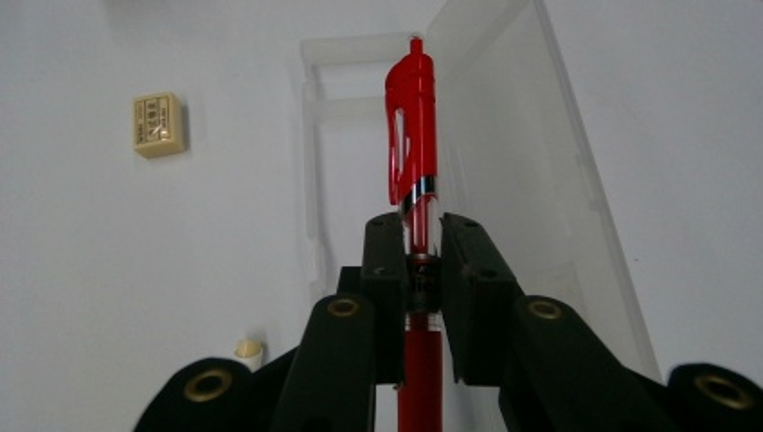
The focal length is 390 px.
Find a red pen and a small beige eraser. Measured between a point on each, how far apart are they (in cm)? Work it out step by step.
Red pen: at (409, 85), depth ≈ 9.9 cm
Small beige eraser: at (157, 125), depth ≈ 20.9 cm
Gap across the image ≈ 12.8 cm
Depth gap = 20.9 - 9.9 = 11.0 cm
Straight-line distance = sqrt(gap across the image^2 + depth gap^2) = sqrt(12.8^2 + 11.0^2) = 16.9 cm
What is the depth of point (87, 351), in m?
0.18
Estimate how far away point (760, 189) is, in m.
0.21
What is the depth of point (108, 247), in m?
0.20
